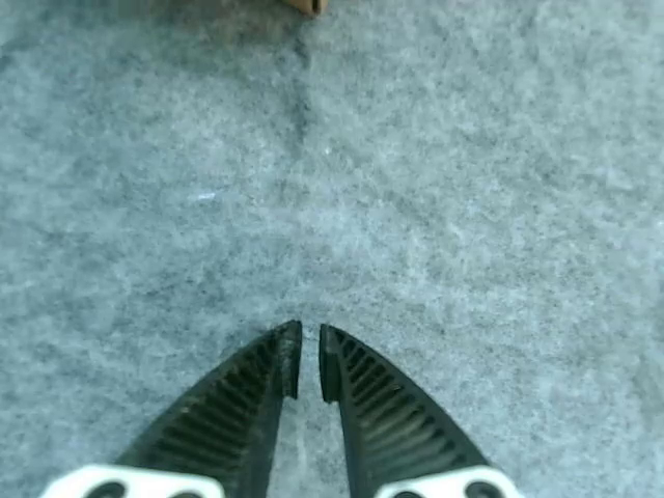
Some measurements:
I need the actual distance from the point at [259, 47] to the point at [625, 178], not the on-screen one.
Answer: The actual distance between the point at [259, 47] and the point at [625, 178] is close to 12.0 centimeters.
I want to know how far the point at [274, 339] is from the point at [216, 149].
Answer: The segment joining the point at [274, 339] and the point at [216, 149] has a length of 5.9 centimeters.
In this photo, does the point at [259, 47] lie less than 8 centimeters from the point the shot was taken from? True or false?
Answer: False.
What distance separates the point at [625, 178] from the camera?
Answer: The photo places the point at [625, 178] at a depth of 14.8 centimeters.
Who is nearer to the camera, the point at [389, 153] or the point at [274, 339]?
Answer: For the point at [389, 153] versus the point at [274, 339], closer to the camera is the point at [274, 339].
How far back from the lens is the point at [216, 149]?
Answer: The z-distance from the camera to the point at [216, 149] is 13.7 centimeters.
